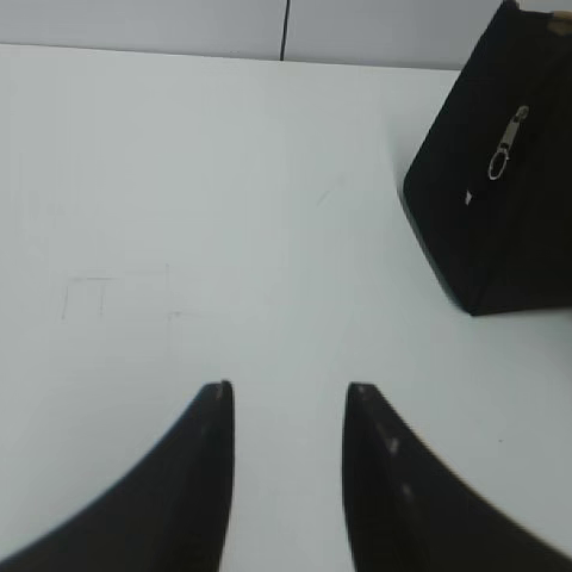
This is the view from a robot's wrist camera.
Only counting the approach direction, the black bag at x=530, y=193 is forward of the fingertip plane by 28.2 cm.
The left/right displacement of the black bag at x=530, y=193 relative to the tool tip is 16.1 cm right.
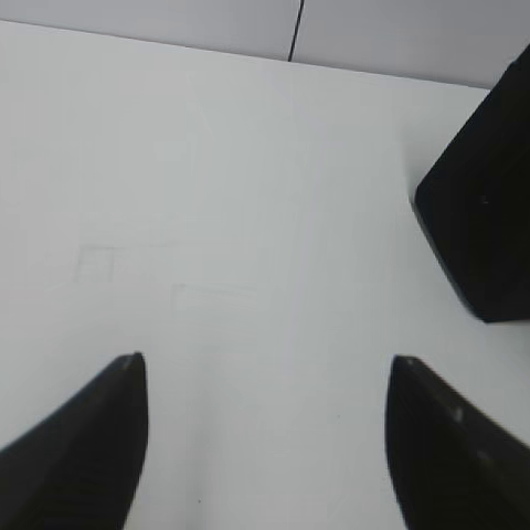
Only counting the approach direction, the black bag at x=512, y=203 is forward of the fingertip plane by 30.5 cm.
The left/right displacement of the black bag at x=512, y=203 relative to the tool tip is 19.1 cm right.
